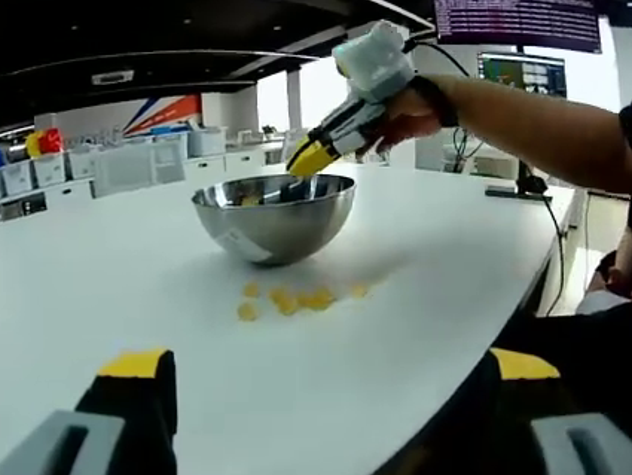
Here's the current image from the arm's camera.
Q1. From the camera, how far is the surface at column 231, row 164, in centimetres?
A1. 268.3 cm

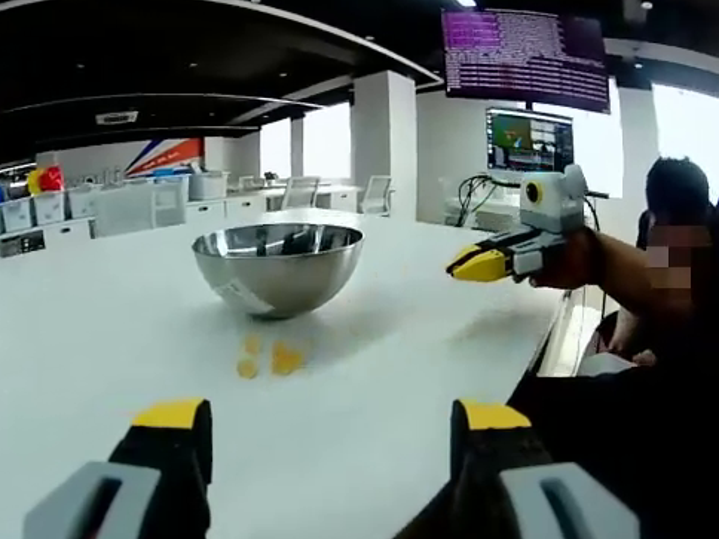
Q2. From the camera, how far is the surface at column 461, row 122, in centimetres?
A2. 449.8 cm

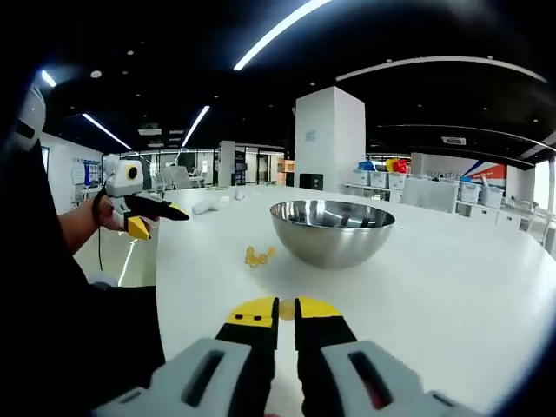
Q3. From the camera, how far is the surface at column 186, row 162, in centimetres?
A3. 612.4 cm

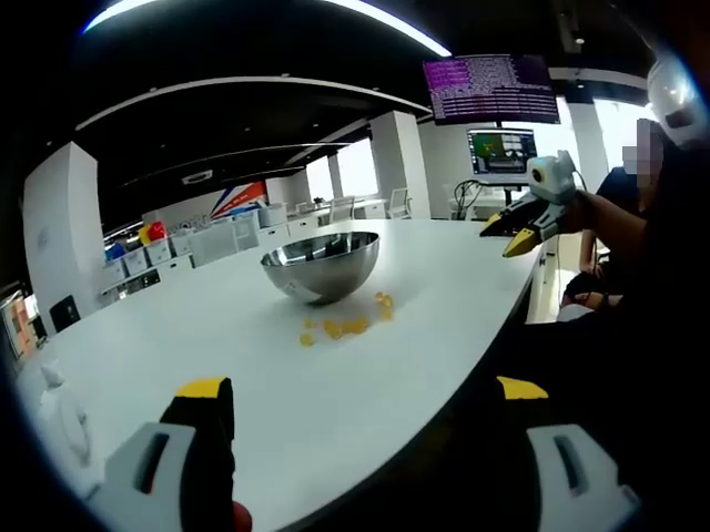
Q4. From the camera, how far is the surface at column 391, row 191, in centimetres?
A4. 468.2 cm

